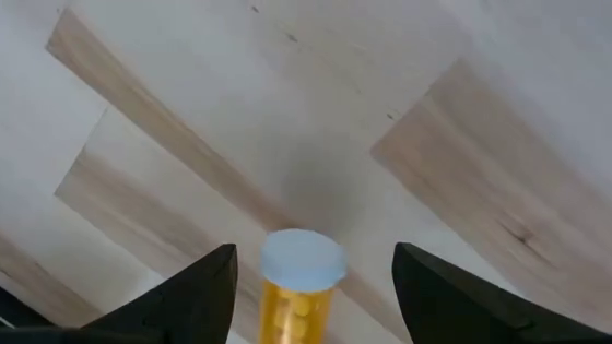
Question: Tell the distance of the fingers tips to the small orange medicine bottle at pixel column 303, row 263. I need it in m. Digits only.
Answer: 0.005

